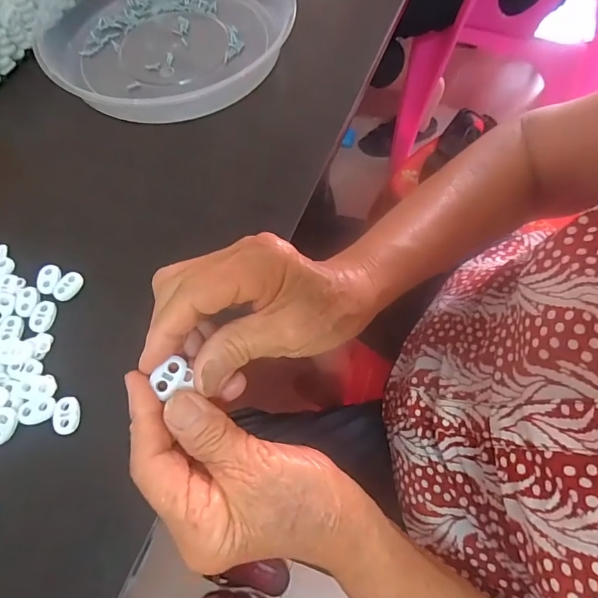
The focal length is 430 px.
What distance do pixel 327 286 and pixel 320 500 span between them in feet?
0.327

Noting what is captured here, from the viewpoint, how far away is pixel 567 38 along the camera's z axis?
932 mm

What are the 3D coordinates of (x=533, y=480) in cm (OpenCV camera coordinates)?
(12.3, 9.5, 23.5)

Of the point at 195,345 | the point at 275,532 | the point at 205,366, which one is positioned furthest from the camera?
the point at 195,345

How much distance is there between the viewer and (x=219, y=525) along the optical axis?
181mm

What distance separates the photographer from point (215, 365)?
21.2 cm

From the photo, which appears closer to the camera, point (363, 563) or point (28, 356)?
point (363, 563)

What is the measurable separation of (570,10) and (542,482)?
1.066 meters

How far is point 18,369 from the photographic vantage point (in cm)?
27.4

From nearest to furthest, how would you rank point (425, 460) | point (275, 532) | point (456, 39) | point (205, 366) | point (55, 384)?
point (275, 532), point (205, 366), point (55, 384), point (425, 460), point (456, 39)

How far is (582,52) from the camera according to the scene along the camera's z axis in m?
0.998

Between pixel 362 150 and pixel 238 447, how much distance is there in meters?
1.288

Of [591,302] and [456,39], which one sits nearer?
[591,302]

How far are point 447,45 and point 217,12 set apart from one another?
704mm

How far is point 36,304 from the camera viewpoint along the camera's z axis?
296 millimetres

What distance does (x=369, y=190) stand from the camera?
1278 mm

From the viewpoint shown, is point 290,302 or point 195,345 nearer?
point 290,302

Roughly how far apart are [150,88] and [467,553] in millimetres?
466

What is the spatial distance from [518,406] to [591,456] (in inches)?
1.65

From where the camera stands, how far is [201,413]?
0.205 m

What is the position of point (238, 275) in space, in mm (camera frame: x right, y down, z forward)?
(-28, -11, 198)

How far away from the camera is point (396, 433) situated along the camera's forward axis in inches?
14.54

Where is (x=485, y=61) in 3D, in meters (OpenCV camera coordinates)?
(0.566, -0.726, 1.322)
